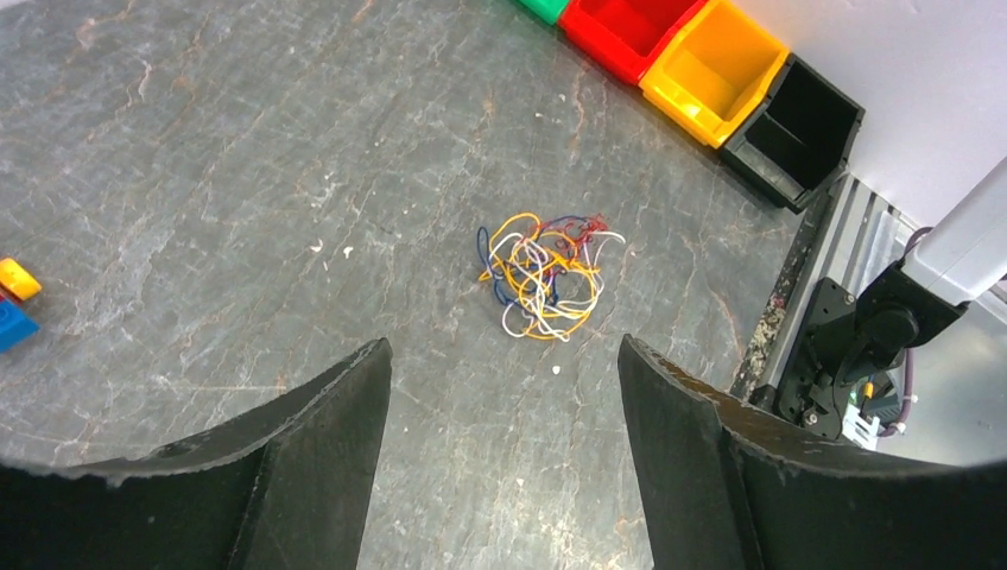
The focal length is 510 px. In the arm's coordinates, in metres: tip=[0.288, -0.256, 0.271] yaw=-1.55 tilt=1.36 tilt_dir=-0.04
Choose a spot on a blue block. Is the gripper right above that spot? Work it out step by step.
Blue block: at (19, 327)
Going straight down, the gripper lands at: (412, 471)
Offset right in the image ≈ -0.244 m
Offset up in the image ≈ 0.067 m
Image right, in the arm's axes = (cos(yaw), sin(yaw)) = (cos(-1.55), sin(-1.55)) = (0.021, -1.000)
Image up, in the arm's axes = (-sin(yaw), cos(yaw)) = (1.000, 0.021)
Move = offset right * image right + offset up * image up = -0.244 * (0.021, -1.000) + 0.067 * (1.000, 0.021) = (0.062, 0.245) m
Goal = tip + move = (0.288, -0.256) + (0.062, 0.245) = (0.350, -0.011) m
Length of the move = sqrt(0.062^2 + 0.245^2) = 0.253 m
Lined up (within 0.02 m)? 0.253 >= 0.02, so no
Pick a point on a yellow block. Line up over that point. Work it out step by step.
Yellow block: at (19, 282)
Going straight down, the gripper lands at: (412, 471)
Offset right in the image ≈ -0.263 m
Offset up in the image ≈ 0.102 m
Image right, in the arm's axes = (cos(yaw), sin(yaw)) = (cos(-1.55), sin(-1.55)) = (0.021, -1.000)
Image up, in the arm's axes = (-sin(yaw), cos(yaw)) = (1.000, 0.021)
Move = offset right * image right + offset up * image up = -0.263 * (0.021, -1.000) + 0.102 * (1.000, 0.021) = (0.096, 0.265) m
Goal = tip + move = (0.288, -0.256) + (0.096, 0.265) = (0.384, 0.009) m
Length of the move = sqrt(0.096^2 + 0.265^2) = 0.282 m
Lined up to begin with (within 0.02 m)? 0.282 >= 0.02, so no
